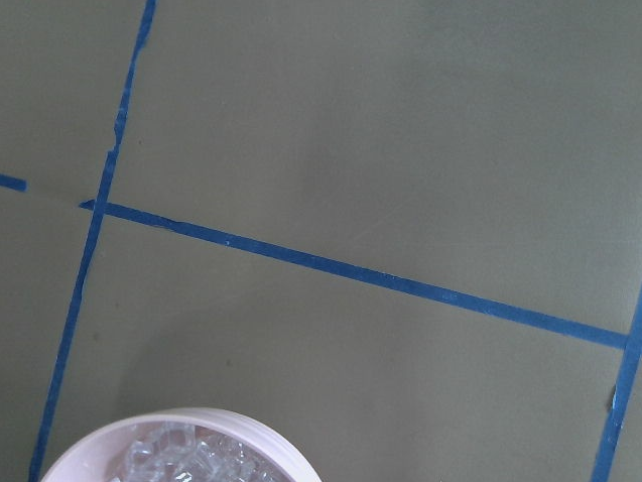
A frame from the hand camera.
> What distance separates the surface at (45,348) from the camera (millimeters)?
383 mm
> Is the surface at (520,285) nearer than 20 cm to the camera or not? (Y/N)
N
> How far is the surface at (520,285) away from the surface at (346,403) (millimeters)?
148 mm
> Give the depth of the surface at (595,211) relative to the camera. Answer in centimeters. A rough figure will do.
31 cm
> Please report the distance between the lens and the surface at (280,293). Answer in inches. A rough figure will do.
14 in
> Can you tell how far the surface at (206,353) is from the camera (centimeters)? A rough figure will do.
36 cm
